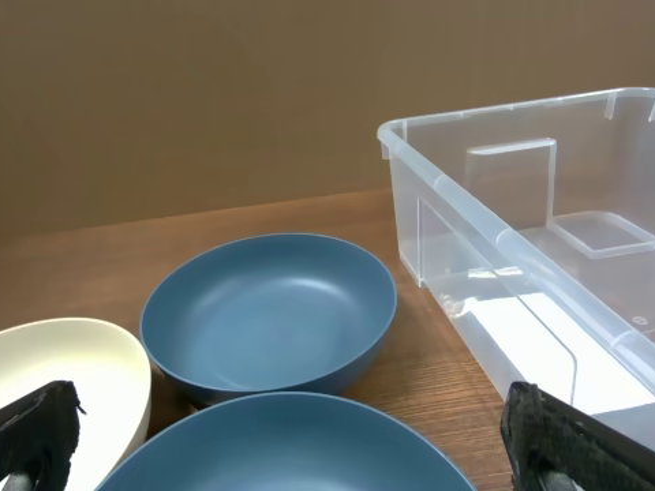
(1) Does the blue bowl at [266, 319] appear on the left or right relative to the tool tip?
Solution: left
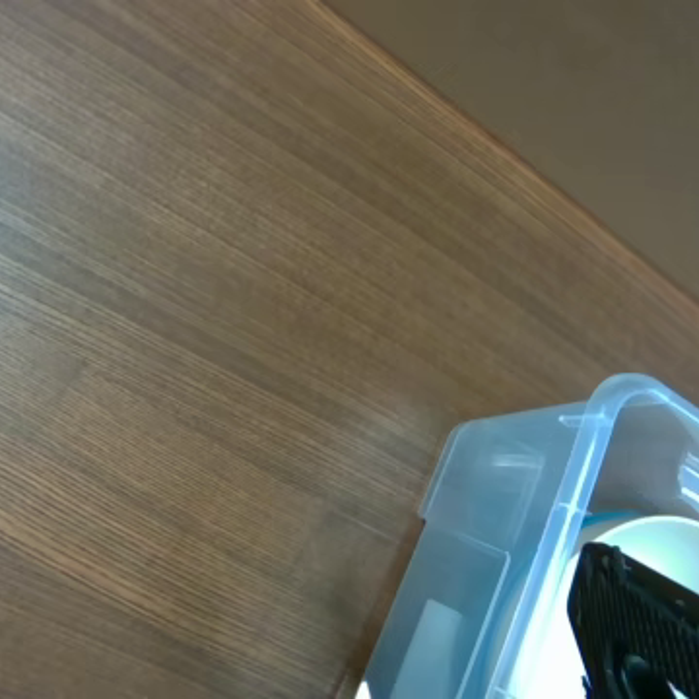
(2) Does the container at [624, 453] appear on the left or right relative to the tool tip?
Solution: right
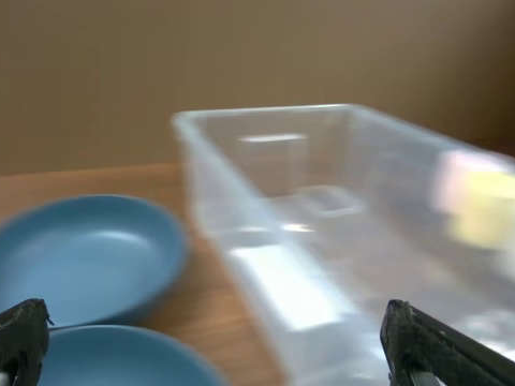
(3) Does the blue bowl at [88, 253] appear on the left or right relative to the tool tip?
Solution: left
